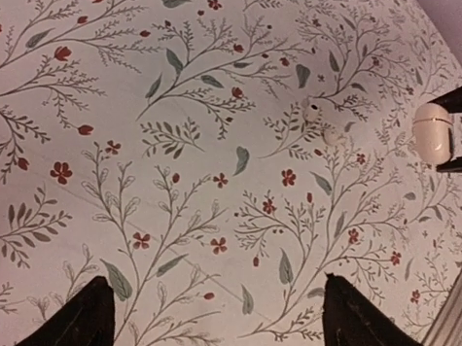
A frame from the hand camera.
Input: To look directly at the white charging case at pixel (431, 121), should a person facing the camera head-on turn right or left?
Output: left
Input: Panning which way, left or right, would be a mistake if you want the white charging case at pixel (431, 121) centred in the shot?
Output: left
